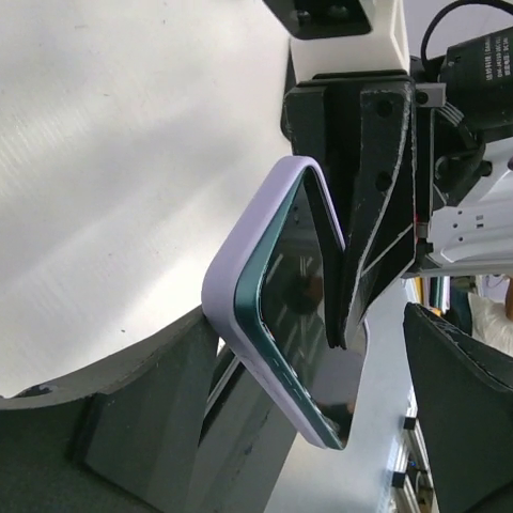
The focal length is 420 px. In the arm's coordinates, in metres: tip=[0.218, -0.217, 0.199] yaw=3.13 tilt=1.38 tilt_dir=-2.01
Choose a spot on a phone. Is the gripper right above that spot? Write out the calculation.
Phone: pixel (266, 280)
Spot straight below the gripper: (294, 315)
Gap right in the image ≈ -0.027 m
Gap up in the image ≈ 0.008 m
Image right, in the arm's axes = (cos(yaw), sin(yaw)) = (cos(3.13), sin(3.13)) = (-1.000, 0.012)
Image up, in the arm's axes = (-sin(yaw), cos(yaw)) = (-0.012, -1.000)
Move = gap right * image right + gap up * image up = -0.027 * (-1.000, 0.012) + 0.008 * (-0.012, -1.000) = (0.027, -0.008) m
New position = tip + move = (0.218, -0.217) + (0.027, -0.008) = (0.245, -0.225) m
Length of the move = sqrt(0.027^2 + (-0.008)^2) = 0.028 m
Lined up (within 0.02 m)? 0.028 >= 0.02, so no
